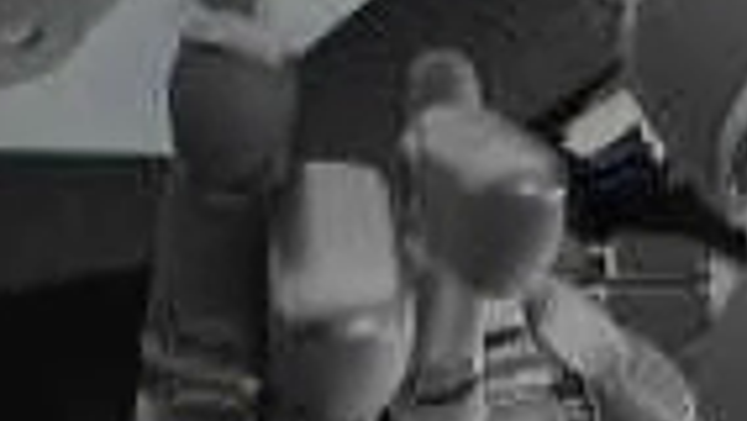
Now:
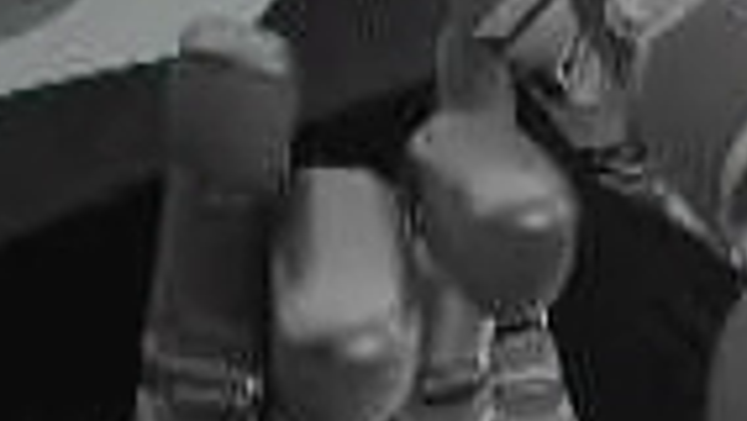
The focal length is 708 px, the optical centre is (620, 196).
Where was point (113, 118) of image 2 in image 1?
[56, 203]
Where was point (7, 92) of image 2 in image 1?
out of view
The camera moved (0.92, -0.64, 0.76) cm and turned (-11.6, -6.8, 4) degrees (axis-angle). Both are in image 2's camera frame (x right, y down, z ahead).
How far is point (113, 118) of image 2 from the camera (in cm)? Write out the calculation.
Match in image 1: (56, 203)
Lens distortion: too large to triangulate
Estimated depth ≈ 24.3 cm
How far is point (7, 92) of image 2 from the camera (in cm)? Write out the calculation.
Match in image 1: out of view, so can't triangulate
Estimated depth ≈ 17.1 cm
